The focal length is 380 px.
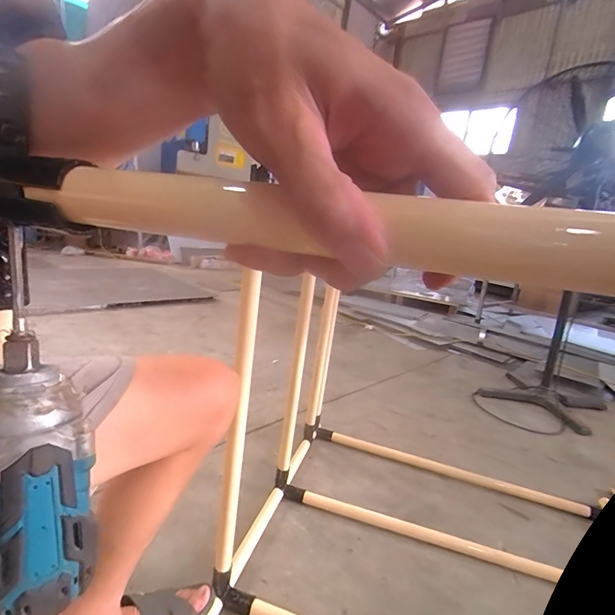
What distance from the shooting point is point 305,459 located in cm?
111.2

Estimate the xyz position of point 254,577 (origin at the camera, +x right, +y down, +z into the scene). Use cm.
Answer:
(-10.3, 52.9, 74.2)

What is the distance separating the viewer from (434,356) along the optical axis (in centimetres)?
219.8

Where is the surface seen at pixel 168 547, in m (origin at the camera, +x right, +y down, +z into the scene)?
(-0.283, 0.489, 0.772)

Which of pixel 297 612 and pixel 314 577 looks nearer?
pixel 297 612

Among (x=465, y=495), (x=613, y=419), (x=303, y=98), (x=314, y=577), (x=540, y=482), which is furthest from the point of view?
(x=613, y=419)

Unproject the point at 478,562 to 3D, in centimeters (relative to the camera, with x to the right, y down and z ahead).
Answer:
(36.7, 55.0, 81.7)

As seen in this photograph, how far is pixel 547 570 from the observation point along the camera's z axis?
79.2 cm

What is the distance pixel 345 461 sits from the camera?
1127mm

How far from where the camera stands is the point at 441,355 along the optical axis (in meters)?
2.21

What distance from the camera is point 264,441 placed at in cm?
120.2

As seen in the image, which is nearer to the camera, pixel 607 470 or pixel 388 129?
pixel 388 129

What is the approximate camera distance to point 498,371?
2.13 meters

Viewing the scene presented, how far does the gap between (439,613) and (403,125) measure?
0.88 m

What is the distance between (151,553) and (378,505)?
0.52 metres

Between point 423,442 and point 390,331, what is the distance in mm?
1353

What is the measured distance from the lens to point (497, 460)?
1276 millimetres

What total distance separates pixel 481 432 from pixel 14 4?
5.189 ft

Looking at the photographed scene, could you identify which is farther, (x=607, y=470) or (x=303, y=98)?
(x=607, y=470)

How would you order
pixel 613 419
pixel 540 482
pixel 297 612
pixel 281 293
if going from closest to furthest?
pixel 297 612, pixel 540 482, pixel 613 419, pixel 281 293

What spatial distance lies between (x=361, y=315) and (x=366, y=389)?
116.0cm

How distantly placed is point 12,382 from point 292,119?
187mm

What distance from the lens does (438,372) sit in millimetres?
1921
